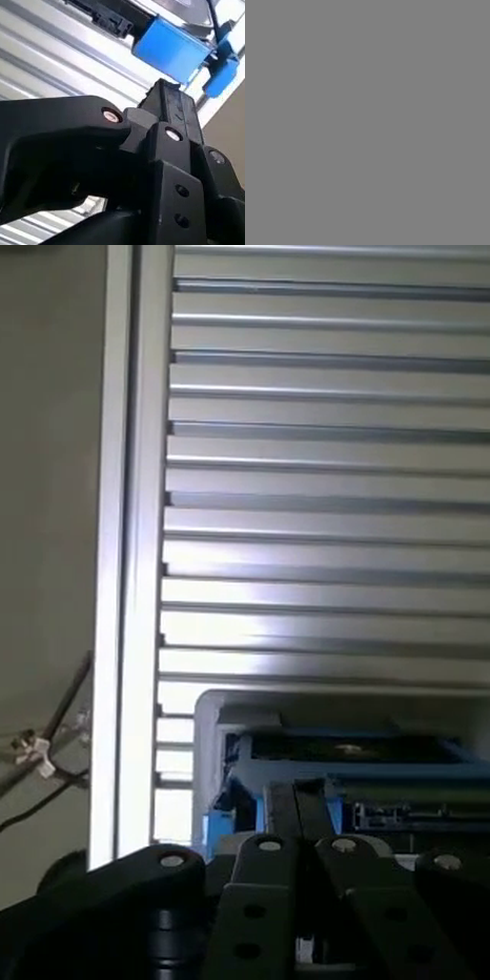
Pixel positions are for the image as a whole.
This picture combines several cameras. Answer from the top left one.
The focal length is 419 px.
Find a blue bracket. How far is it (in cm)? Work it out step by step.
Pixel: (166, 48)
Opposite edges: (143, 33), (200, 68)
Apparent size = √((200 - 143)² + (68 - 33)²) = 67 px
Physical size ≈ 2.7 cm
Distance from the camera = focal length × physical size / apparent size = 419 × 2.7 / 67 = 16.9 cm
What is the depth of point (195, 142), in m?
0.130
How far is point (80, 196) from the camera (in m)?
0.106
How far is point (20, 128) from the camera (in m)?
0.090
